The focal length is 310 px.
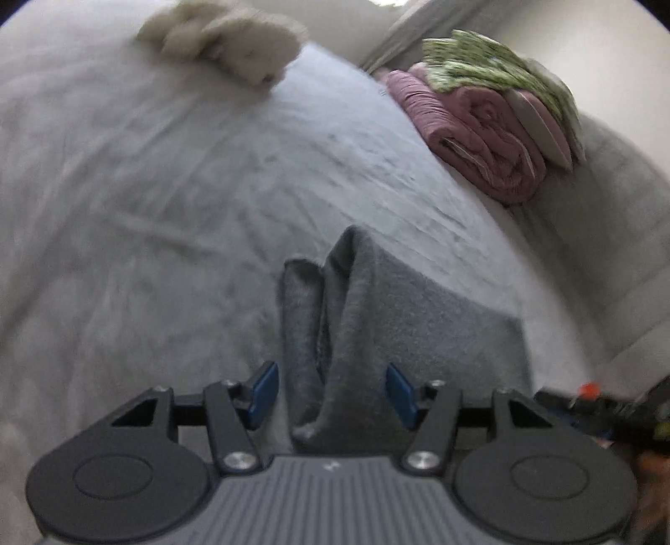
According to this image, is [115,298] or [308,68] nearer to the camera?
[115,298]

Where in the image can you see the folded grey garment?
[402, 319]

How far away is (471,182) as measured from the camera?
919 mm

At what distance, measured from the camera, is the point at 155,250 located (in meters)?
0.159

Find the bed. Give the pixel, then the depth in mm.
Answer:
[146,189], 175 mm

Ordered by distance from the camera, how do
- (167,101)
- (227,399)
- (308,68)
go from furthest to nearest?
1. (308,68)
2. (167,101)
3. (227,399)

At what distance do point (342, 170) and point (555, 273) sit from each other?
2.774 feet

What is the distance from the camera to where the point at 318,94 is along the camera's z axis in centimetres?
53.5

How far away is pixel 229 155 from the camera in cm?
24.9

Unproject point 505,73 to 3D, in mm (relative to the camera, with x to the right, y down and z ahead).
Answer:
(583, -743, 724)

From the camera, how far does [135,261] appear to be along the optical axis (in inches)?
5.79

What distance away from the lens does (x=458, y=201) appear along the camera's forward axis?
0.625 metres

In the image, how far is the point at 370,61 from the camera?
1737 millimetres

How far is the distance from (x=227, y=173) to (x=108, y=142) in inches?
4.14

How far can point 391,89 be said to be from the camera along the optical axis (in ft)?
3.587

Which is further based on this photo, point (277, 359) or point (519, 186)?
point (519, 186)

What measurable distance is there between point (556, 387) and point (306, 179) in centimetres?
51.1

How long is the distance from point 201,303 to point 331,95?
61.0cm

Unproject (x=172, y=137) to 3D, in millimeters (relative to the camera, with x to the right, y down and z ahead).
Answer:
(-135, -135, 218)
